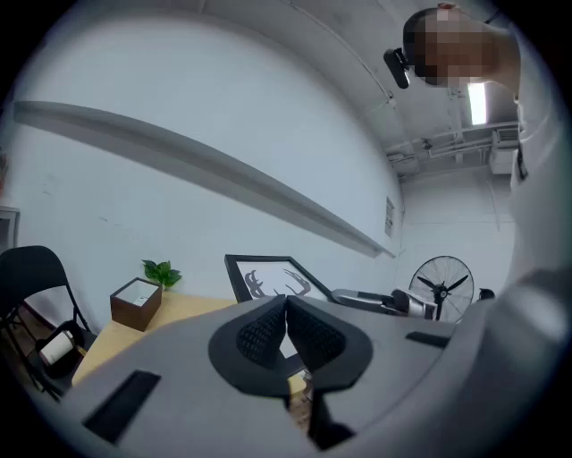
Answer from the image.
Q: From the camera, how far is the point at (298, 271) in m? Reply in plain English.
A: It's roughly 0.26 m from the lens.
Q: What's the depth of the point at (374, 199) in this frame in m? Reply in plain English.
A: Roughly 1.50 m.
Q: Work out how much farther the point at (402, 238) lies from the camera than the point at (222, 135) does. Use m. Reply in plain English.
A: Close to 1.49 m.
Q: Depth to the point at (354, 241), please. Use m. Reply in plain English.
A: The point at (354, 241) sits about 1.49 m away.
